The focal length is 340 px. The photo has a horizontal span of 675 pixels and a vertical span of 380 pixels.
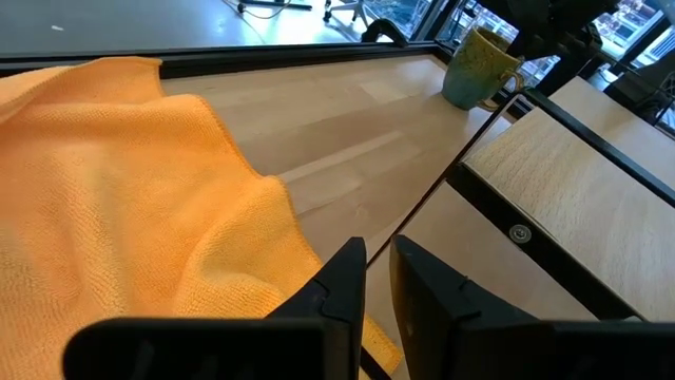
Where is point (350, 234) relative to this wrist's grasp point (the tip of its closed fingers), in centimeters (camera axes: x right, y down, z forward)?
(-0.2, 1.7, 18.8)

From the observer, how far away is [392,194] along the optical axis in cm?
36.1

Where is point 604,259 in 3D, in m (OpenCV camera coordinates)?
(0.104, 0.026, 0.132)

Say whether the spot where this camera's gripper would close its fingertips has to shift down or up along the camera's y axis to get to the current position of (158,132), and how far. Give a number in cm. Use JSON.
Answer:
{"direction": "up", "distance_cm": 6.5}

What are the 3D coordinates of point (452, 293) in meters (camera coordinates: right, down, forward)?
(0.022, 0.020, 0.067)

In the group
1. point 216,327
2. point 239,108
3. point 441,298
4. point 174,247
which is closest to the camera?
point 216,327

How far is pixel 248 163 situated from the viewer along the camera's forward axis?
30.2cm

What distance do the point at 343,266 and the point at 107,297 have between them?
0.153 m

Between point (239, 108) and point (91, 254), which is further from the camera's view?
point (239, 108)

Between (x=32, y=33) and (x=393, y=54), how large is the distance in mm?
1758

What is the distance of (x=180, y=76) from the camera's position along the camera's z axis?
0.340 m

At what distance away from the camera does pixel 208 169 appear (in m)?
0.272

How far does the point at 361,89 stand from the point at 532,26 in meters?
0.265

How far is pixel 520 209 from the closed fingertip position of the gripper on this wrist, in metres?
0.065

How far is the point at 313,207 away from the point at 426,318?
23.6 cm

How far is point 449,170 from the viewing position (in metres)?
0.141

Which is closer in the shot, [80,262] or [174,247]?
[80,262]

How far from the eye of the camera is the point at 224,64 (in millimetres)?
375

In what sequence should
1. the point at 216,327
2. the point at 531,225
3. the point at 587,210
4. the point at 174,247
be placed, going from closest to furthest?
the point at 216,327
the point at 531,225
the point at 587,210
the point at 174,247

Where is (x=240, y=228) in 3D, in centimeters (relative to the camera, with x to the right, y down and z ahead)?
(-6.7, 2.4, 23.0)

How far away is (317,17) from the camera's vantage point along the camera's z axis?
2868mm

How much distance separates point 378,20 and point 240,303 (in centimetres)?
60.7

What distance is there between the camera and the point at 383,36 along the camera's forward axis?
0.654 metres

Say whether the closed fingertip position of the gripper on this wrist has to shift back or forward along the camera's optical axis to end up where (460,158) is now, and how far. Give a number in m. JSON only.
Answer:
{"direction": "forward", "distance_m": 0.033}

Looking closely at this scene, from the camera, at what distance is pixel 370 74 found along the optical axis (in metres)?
0.542

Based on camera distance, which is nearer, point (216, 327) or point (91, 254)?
point (216, 327)

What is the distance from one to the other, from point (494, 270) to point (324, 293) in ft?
1.083
